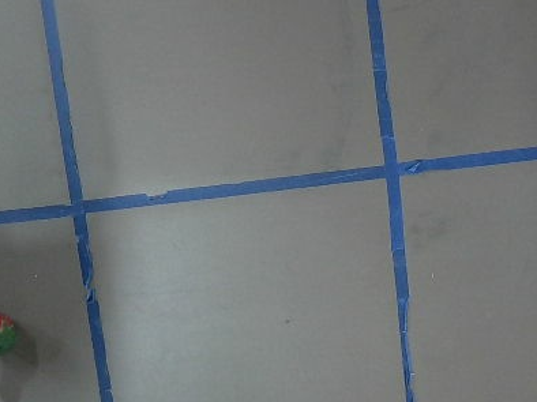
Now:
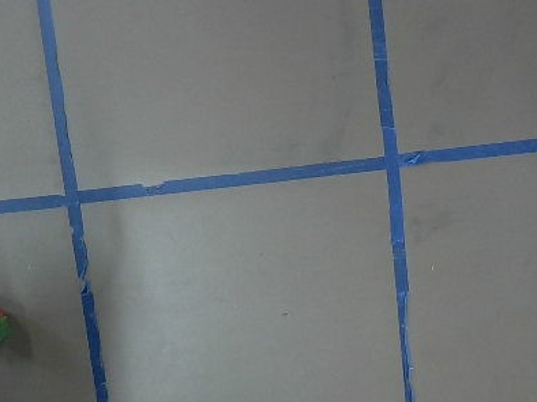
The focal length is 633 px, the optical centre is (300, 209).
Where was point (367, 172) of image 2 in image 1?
[367, 180]
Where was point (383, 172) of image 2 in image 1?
[383, 180]
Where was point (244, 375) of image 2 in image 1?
[247, 382]
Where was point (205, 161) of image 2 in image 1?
[207, 171]
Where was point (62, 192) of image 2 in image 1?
[67, 202]
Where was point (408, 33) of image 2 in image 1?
[406, 44]
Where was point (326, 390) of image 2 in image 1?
[328, 396]
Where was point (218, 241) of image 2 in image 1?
[221, 250]
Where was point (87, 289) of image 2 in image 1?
[93, 297]
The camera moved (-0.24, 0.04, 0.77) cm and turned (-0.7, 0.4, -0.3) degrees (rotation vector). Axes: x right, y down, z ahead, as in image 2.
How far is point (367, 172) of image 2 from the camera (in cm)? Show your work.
Same point in image 1: (367, 180)
Lens distortion: small
With the camera's turn undone = (367, 180) rotated by (0.7, -0.4, 0.3) degrees = (363, 173)
Shift in x = 363 - 367 = -4 px, too small to triangulate
Depth ≈ 47.5 cm
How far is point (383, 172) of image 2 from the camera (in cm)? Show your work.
Same point in image 1: (383, 180)
Lens distortion: small
With the camera's turn undone = (383, 180) rotated by (0.7, -0.4, 0.3) degrees = (379, 173)
Shift in x = 379 - 383 = -4 px, too small to triangulate
Depth ≈ 47.5 cm
